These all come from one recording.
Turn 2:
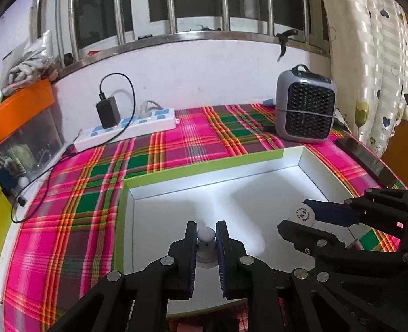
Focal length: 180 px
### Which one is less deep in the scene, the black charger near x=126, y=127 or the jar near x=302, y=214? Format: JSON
{"result": "jar"}

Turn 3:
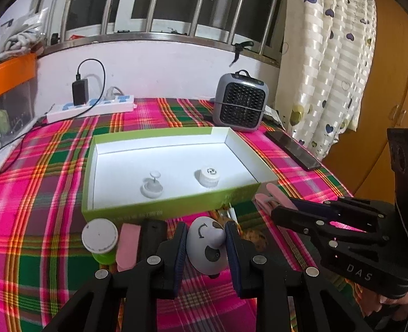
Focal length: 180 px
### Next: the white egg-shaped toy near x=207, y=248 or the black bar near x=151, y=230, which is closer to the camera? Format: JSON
{"result": "white egg-shaped toy"}

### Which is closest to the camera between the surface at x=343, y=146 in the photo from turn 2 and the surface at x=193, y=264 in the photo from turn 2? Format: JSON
{"result": "surface at x=193, y=264 in the photo from turn 2"}

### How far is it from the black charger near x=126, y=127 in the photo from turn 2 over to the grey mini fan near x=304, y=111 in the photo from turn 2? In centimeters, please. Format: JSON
{"result_cm": 35.0}

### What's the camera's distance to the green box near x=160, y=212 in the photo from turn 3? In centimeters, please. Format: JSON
{"result_cm": 16.9}

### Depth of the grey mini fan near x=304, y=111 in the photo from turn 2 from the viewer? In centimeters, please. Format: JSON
{"result_cm": 25.6}

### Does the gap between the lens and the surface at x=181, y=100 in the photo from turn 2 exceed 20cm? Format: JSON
{"result": true}

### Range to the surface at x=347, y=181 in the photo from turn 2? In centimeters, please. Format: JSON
{"result_cm": 20.6}

